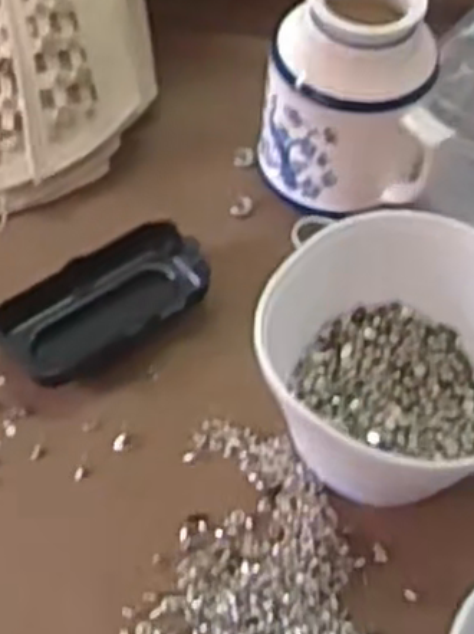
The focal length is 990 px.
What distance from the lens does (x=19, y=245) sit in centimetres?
54.0

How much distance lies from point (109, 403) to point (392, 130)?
206 millimetres

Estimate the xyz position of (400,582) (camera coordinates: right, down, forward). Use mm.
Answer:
(73, 120, 442)

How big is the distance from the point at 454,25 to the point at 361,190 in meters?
0.145

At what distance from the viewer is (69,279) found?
51.0 centimetres

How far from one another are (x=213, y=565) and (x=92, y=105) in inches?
10.06

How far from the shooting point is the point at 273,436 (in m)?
0.476

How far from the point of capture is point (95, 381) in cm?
49.0

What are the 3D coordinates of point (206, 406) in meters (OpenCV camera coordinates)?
(-0.015, 0.044, 0.487)

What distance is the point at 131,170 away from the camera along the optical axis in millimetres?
579

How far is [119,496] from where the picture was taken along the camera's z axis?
459 mm

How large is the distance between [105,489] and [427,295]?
18.0cm

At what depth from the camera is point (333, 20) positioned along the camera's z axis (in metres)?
0.495

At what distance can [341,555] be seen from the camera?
444 millimetres

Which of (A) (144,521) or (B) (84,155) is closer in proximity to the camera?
(A) (144,521)

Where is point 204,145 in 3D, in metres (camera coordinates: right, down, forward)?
(-0.019, -0.099, 0.588)

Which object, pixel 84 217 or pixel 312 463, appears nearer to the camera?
pixel 312 463

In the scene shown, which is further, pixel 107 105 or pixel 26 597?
pixel 107 105

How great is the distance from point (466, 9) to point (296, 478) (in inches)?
12.71

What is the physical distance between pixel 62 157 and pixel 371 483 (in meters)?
0.237

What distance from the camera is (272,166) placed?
22.00 inches
